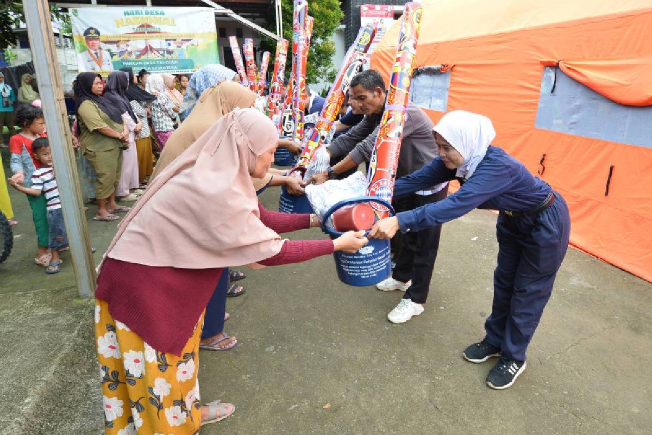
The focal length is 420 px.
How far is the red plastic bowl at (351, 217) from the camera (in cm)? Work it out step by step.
Edge pixels: (332, 219), (376, 216)
Actual span ≈ 21.9 cm
Apparent span = √((376 - 332)² + (219 - 216)²) = 44 px
Depth = focal length · actual span / apparent span = 420 · 21.9 / 44 = 209.0 cm
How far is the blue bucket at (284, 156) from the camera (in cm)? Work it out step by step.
Edge pixels: (274, 157), (298, 157)
Actual span ≈ 37.3 cm
Apparent span = 298 - 274 = 24 px
Depth = focal length · actual span / apparent span = 420 · 37.3 / 24 = 652.7 cm
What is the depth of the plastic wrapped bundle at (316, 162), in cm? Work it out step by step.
Edge pixels: (322, 145), (306, 180)
Actual span ≈ 29.3 cm
Apparent span = √((322 - 306)² + (180 - 145)²) = 38 px
Depth = focal length · actual span / apparent span = 420 · 29.3 / 38 = 323.8 cm
